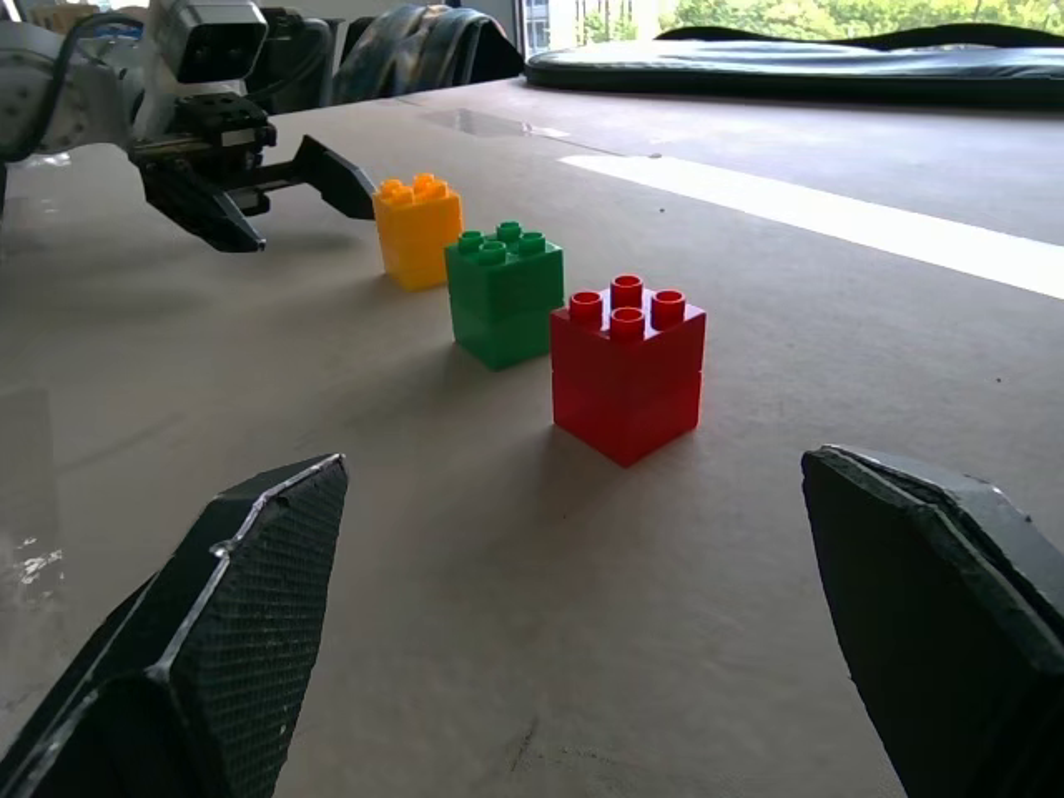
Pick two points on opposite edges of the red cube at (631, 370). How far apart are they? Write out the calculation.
Actual span ≈ 4.2 cm
Edge pixels: (552, 370), (702, 370)
Span in the image = 702 - 552 = 150 px
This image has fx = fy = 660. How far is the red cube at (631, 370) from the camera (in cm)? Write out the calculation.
Depth = focal length * actual span / span in the image = 660 * 4.2 / 150 = 18.5 cm
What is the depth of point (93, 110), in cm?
35.7
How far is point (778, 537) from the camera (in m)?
0.154
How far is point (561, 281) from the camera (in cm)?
23.0
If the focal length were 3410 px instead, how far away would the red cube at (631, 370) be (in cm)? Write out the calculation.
Depth = focal length * actual span / span in the image = 3410 * 4.2 / 150 = 95.5 cm
